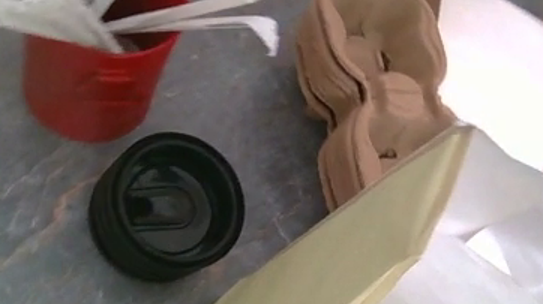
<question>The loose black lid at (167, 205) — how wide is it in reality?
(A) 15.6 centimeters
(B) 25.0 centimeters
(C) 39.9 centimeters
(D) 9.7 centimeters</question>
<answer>(D) 9.7 centimeters</answer>
